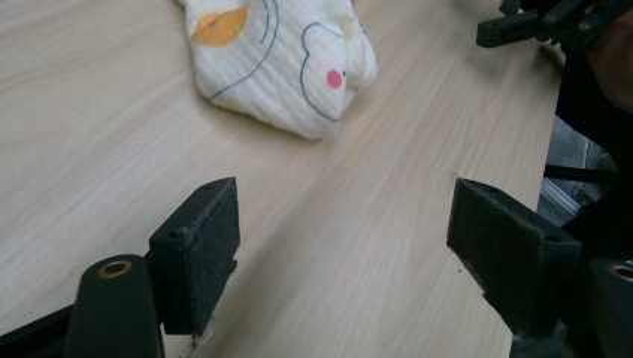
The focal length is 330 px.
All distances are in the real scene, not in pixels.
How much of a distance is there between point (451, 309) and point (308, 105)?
130 millimetres

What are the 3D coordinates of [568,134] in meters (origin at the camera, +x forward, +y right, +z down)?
(1.532, 1.198, -0.212)

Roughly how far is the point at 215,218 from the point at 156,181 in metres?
0.074

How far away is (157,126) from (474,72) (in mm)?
252

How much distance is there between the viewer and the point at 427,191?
19.9cm

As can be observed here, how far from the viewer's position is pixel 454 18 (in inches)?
11.96

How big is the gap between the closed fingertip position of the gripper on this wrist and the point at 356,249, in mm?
59

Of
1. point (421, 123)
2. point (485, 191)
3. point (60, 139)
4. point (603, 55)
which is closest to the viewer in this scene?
point (485, 191)

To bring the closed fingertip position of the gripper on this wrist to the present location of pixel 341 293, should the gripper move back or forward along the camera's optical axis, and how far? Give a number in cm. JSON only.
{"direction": "forward", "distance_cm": 3.8}

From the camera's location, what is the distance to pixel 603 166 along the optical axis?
138.4 centimetres

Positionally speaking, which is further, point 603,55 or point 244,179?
point 603,55

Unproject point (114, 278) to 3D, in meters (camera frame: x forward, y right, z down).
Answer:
(0.063, -0.040, 0.019)

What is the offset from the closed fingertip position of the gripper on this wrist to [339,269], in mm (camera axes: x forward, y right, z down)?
(43, 2, 36)

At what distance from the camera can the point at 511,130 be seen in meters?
0.260

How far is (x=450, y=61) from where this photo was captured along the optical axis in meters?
0.270

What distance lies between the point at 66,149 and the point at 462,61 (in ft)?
0.930

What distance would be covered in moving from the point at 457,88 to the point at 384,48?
0.068m

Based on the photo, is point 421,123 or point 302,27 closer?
point 302,27

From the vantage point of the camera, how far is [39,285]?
113 millimetres

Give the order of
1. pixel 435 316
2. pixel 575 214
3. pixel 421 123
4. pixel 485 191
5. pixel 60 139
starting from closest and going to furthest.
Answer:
pixel 485 191 → pixel 60 139 → pixel 435 316 → pixel 421 123 → pixel 575 214

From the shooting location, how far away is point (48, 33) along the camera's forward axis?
0.151m

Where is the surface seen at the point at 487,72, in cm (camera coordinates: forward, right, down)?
(28.4, 15.0, -9.4)

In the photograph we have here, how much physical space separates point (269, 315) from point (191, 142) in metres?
0.087

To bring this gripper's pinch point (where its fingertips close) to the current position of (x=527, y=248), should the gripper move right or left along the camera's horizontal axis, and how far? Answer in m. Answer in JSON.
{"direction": "right", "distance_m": 0.037}

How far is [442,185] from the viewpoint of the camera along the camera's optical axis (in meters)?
0.206

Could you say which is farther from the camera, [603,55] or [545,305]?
[603,55]

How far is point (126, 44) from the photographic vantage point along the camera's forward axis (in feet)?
0.537
